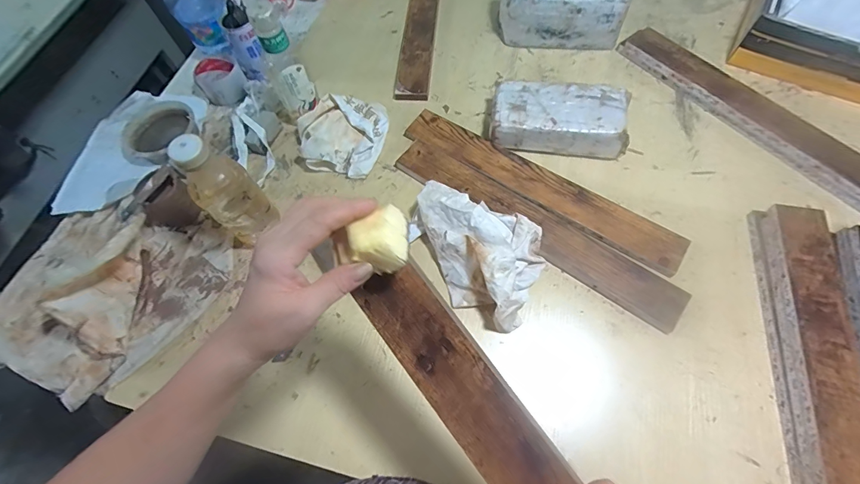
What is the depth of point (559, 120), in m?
0.615
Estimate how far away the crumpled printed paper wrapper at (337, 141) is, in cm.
66.7
